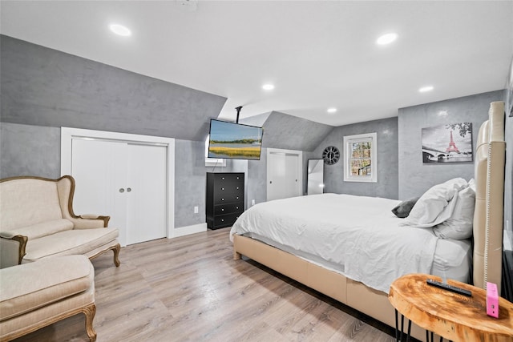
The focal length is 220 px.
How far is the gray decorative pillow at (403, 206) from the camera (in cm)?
211.9
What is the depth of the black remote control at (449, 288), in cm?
113.5
